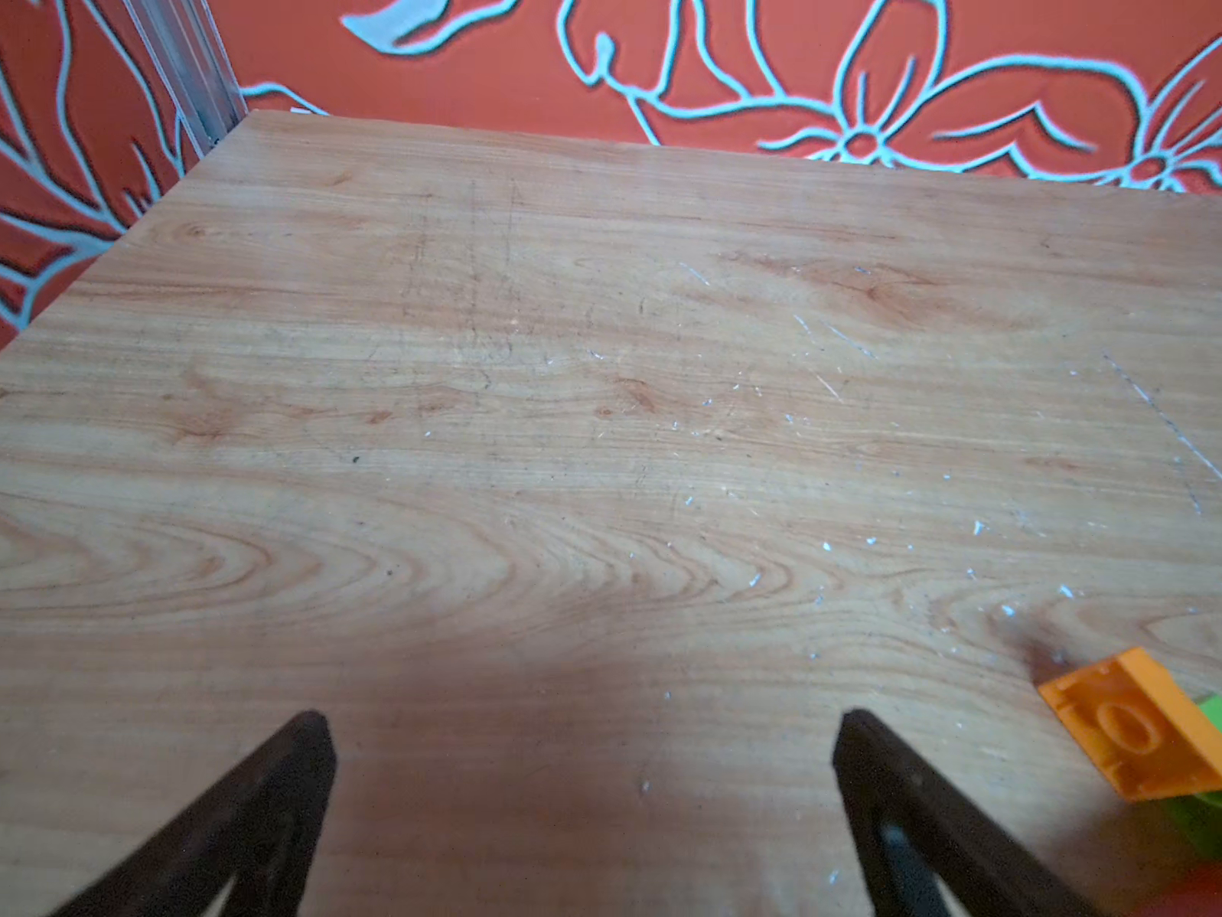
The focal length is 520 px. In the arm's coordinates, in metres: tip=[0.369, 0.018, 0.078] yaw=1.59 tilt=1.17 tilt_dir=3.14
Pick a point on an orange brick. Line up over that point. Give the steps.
Orange brick: at (1162, 754)
Spot straight below the gripper: (571, 795)
Offset right in the picture ≈ 0.160 m
Offset up in the picture ≈ 0.005 m
Picture right, in the arm's axes = (cos(yaw), sin(yaw)) = (cos(1.59), sin(1.59)) = (-0.019, 1.000)
Picture up, in the arm's axes = (-sin(yaw), cos(yaw)) = (-1.000, -0.019)
Move = offset right * picture right + offset up * picture up = 0.160 * (-0.019, 1.000) + 0.005 * (-1.000, -0.019) = (-0.008, 0.160) m
Goal = tip + move = (0.369, 0.018) + (-0.008, 0.160) = (0.361, 0.178) m
Length of the move = sqrt((-0.008)^2 + 0.160^2) = 0.160 m
Lined up to begin with (within 0.02 m)? 0.160 >= 0.02, so no
